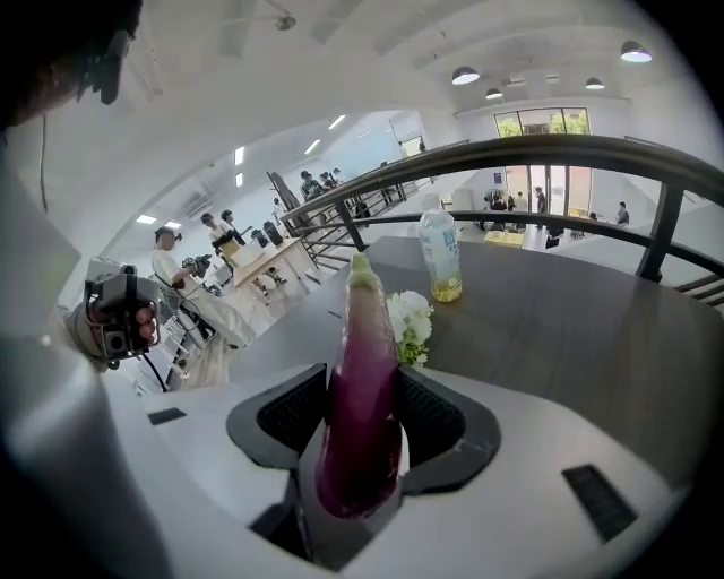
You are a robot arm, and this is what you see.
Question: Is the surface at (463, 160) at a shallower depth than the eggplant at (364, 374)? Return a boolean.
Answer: False

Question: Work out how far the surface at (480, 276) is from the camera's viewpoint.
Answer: ~35.4 cm.

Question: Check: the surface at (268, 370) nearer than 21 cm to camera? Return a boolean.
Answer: False

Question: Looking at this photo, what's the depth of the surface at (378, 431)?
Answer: ~7.2 cm.

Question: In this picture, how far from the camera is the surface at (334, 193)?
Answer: ~96.4 cm.

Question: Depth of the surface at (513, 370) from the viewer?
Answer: ~18.8 cm.

